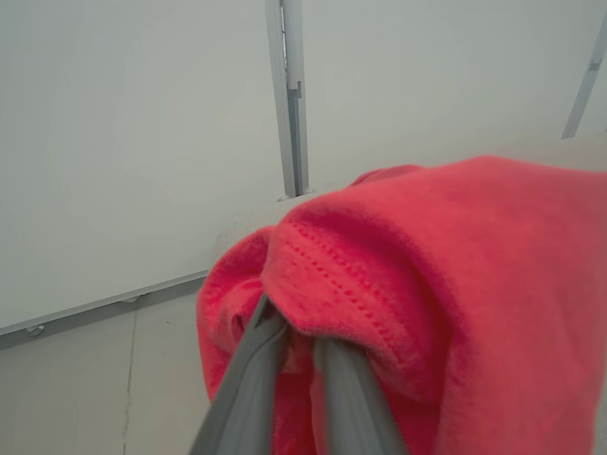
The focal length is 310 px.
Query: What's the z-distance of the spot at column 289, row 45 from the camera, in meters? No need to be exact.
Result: The spot at column 289, row 45 sits about 0.68 meters away.
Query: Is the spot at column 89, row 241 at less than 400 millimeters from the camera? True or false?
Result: False
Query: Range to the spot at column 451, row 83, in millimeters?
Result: About 879 millimeters.
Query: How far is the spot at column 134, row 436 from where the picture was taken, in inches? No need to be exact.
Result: Roughly 21 inches from the viewpoint.
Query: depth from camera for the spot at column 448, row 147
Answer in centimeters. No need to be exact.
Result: 98 centimeters.
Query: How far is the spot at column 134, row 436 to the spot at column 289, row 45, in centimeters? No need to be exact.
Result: About 84 centimeters, straight-line.
